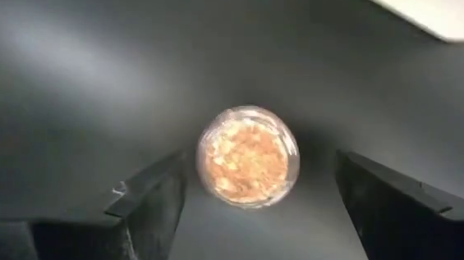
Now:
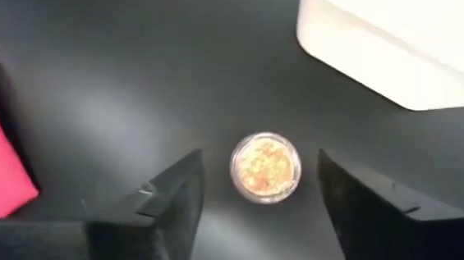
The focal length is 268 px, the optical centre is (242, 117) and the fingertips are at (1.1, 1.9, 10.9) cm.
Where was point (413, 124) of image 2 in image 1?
[453, 63]
